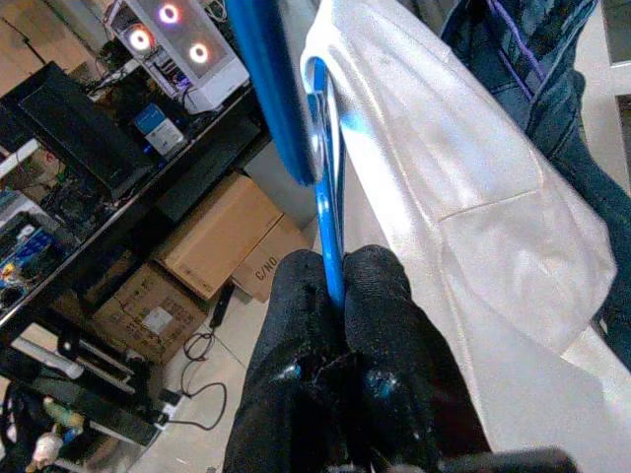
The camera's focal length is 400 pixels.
Say the depth of pixel (x=397, y=289). Roughly is fine. -> 3 inches.
What's the z-distance of pixel (x=45, y=453) from the camera? Roughly is fine. -> 47 inches.
Of pixel (x=22, y=310) and pixel (x=349, y=334), which sits deeper in the scene? -> Pixel (x=22, y=310).
Say the depth of pixel (x=35, y=119). Roughly is fine. -> 45 inches.
